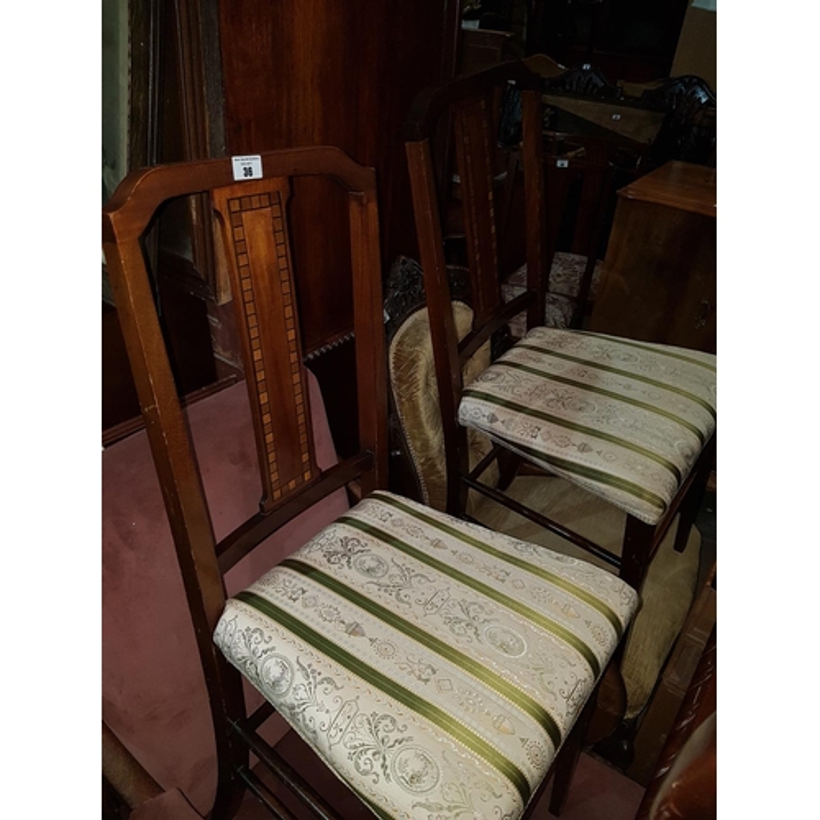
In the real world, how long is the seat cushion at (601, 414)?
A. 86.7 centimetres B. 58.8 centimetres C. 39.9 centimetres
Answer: C
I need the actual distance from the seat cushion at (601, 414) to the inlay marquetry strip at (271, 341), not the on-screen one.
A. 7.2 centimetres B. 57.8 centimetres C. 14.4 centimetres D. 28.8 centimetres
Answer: B
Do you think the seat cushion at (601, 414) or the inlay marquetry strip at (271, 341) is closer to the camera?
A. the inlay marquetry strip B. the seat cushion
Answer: A
